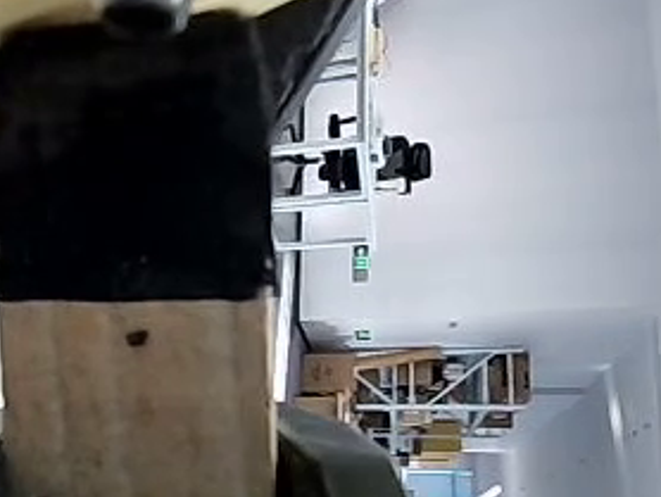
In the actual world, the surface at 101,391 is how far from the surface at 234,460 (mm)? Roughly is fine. 15 mm
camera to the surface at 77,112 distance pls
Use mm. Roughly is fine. 72 mm
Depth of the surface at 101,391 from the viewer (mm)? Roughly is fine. 70 mm
